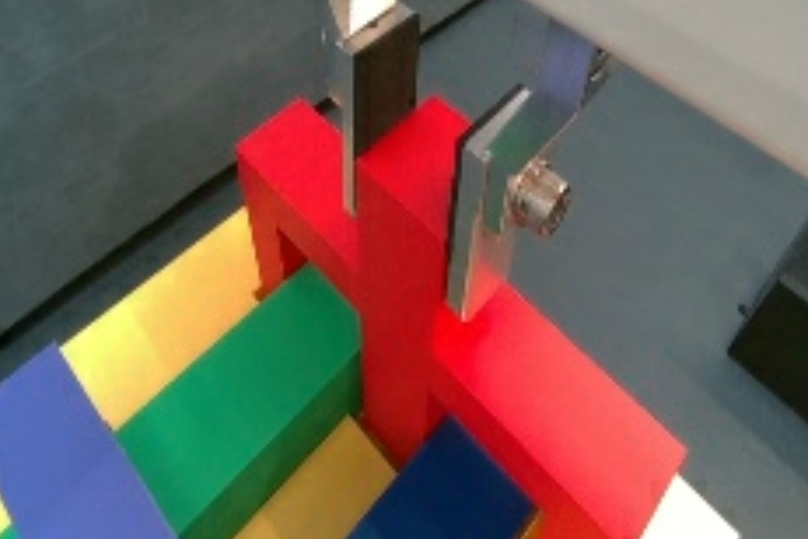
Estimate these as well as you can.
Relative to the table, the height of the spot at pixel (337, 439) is 53 millimetres.
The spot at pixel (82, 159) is 38 millimetres above the table.
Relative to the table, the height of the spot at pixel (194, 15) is 60 millimetres.
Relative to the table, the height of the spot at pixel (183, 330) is 54 millimetres.
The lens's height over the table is 242 millimetres.
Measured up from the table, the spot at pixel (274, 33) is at 41 millimetres.
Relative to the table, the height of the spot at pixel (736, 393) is 0 millimetres.
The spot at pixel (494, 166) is 174 millimetres above the table.
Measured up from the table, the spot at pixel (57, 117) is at 53 millimetres.
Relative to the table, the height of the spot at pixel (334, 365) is 80 millimetres.
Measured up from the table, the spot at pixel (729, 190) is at 0 millimetres.
